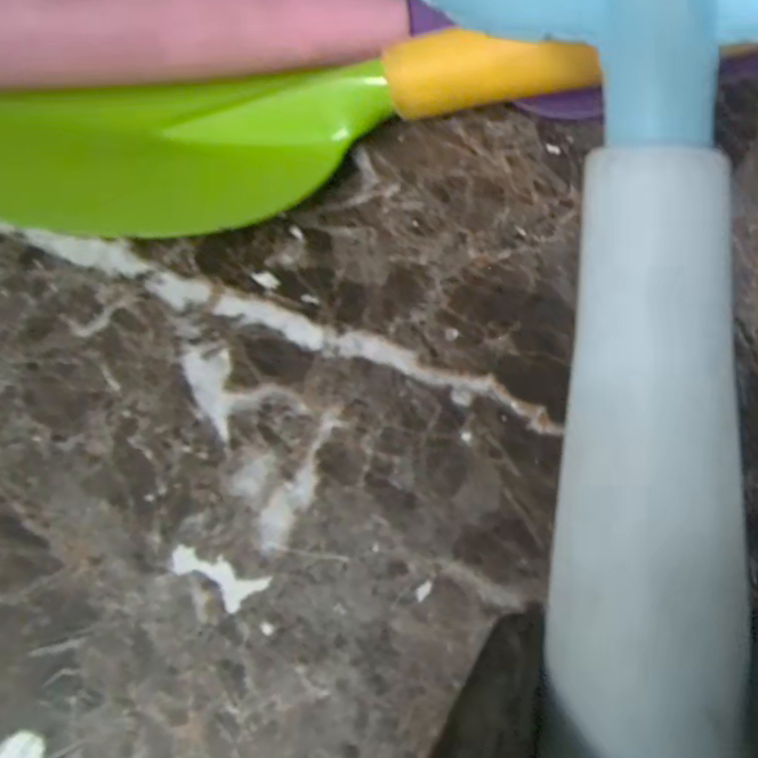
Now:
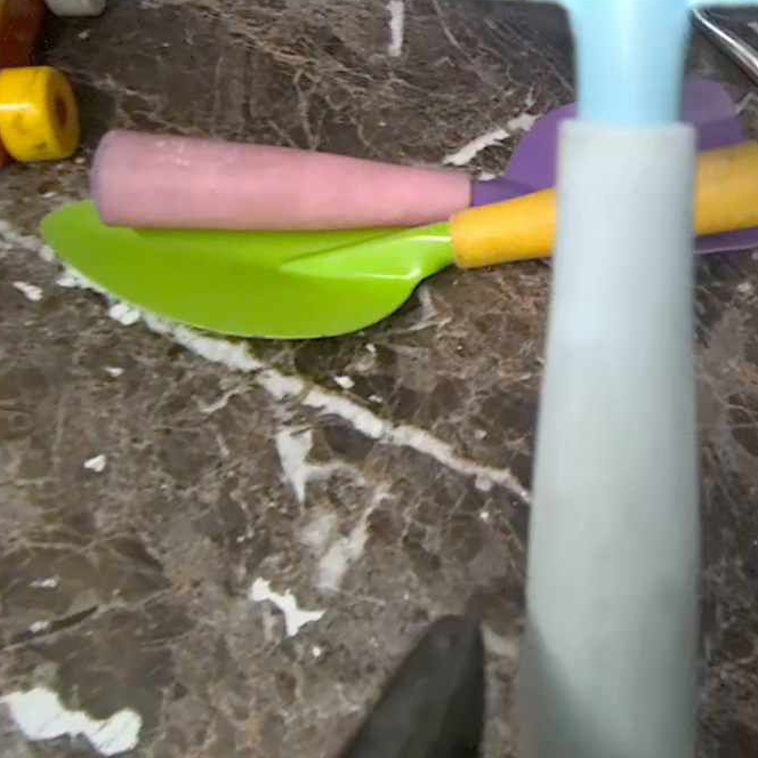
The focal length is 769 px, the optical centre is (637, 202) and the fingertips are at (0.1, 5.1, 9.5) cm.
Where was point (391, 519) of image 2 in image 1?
[347, 453]
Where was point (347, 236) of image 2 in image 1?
[244, 86]
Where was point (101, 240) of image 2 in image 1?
out of view
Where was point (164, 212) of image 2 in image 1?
out of view
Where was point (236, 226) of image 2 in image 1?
[79, 82]
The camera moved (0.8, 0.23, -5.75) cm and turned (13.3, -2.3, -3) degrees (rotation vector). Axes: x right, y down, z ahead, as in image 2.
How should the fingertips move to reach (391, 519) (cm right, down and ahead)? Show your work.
Same point in image 1: (347, 453)
Lens distortion: small
With the camera's turn undone = (347, 453) rotated by (-13.3, 2.3, 3) degrees = (334, 648)
Parallax in y = 648 - 519 = 129 px
Pixels from centre = 648 - 202 = 446 px
Depth = (focal length * move down - pixels from centre * move ahead) / parallax = (769 * 0.23 - 446 * (-5.75)) / 129 = (176.87 - (-2564.5)) / 129 = 2741.37 / 129 = 21.3 cm
Right of the camera ≈ -6.8 cm
Down from the camera ≈ 8.1 cm
Offset = (right, down, depth) - fingertips = (-6.8, 8.1, 21.3) - (0.1, 5.1, 9.5) = (-6.9, 3.0, 11.8) cm
Would the fingertips close on that exact spot? no
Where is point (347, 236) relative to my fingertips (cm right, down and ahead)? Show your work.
Same point in image 1: (244, 86)
Lens distortion: small
With the camera's turn undone = (244, 86) rotated by (-13.3, 2.3, 3) degrees = (288, 247)
Parallax in x = 288 - 347 = -59 px
Pixels from centre = 288 - 637 = -349 px
Depth = (focal length * move right - pixels from centre * move ahead) / parallax = (769 * 0.8 - (-349) * (-5.75)) / (-59) = (615.2 - 2006.75) / (-59) = -1391.55 / (-59) = 23.6 cm
Right of the camera = (x - centre x) * depth / focal length = (347 - 637) * 23.6 / 769 = -8.9 cm
Down from the camera = (y - centre y) * depth / focal length = (236 - 202) * 23.6 / 769 = 1.0 cm
Offset = (right, down, depth) - fingertips = (-8.9, 1.0, 23.6) - (0.1, 5.1, 9.5) = (-9.0, -4.1, 14.1) cm
Would the fingertips close on that exact spot? no
